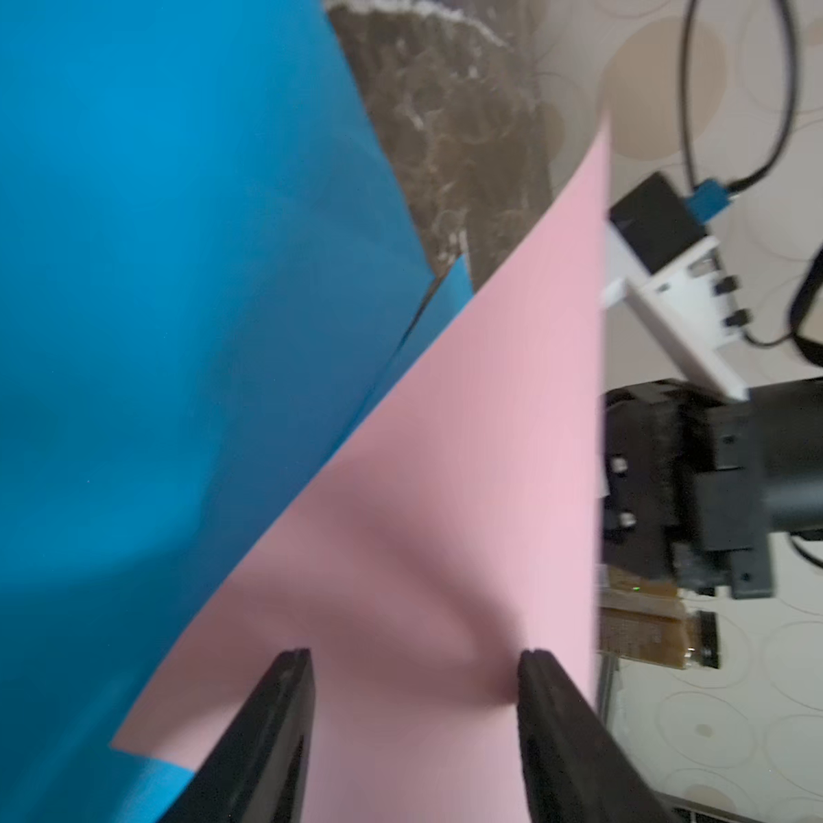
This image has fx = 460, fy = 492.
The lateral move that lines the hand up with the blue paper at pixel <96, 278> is 5.7 centimeters left.
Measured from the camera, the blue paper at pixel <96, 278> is 8.3 centimeters away.
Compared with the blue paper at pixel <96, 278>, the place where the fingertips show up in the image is lower.
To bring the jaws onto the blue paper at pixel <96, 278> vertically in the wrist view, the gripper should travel 7.1 centimeters up.
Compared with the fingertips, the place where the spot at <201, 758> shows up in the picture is lower.
